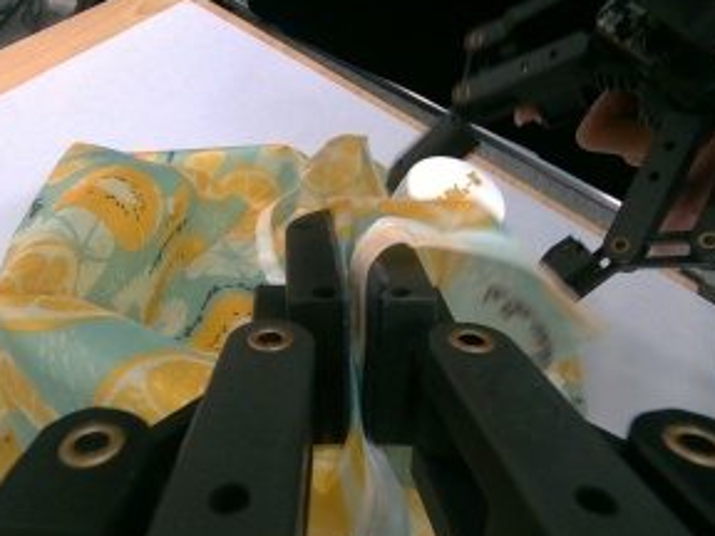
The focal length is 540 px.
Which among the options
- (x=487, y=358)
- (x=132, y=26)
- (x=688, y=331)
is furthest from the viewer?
(x=132, y=26)

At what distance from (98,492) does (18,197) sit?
0.31 meters

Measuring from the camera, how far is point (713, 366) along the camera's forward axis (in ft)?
1.28

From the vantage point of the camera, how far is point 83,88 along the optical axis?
36.4 cm

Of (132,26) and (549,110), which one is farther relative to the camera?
(132,26)

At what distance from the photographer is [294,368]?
0.233ft

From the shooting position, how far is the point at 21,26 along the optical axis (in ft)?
4.20

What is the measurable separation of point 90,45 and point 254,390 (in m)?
0.45

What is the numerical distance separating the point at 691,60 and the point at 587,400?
0.709ft

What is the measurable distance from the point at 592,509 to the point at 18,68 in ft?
1.52

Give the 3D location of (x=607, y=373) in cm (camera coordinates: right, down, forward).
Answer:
(15.8, 6.8, 36.1)

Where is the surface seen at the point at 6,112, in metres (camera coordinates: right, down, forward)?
(-0.231, -0.103, 0.332)

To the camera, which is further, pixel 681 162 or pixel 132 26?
pixel 132 26

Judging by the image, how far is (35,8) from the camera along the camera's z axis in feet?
4.29

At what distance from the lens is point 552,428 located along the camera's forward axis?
6.2 cm

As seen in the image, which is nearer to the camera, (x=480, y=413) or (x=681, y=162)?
(x=480, y=413)

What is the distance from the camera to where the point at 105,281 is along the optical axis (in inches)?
8.55

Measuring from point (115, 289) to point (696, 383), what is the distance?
14.44 inches

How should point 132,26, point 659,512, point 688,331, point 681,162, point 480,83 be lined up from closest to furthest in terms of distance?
1. point 659,512
2. point 681,162
3. point 480,83
4. point 688,331
5. point 132,26

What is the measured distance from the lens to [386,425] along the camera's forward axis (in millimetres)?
90

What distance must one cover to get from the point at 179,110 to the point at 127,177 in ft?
0.53

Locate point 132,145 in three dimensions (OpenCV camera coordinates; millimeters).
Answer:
(-150, -82, 345)

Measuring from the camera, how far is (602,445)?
0.06m
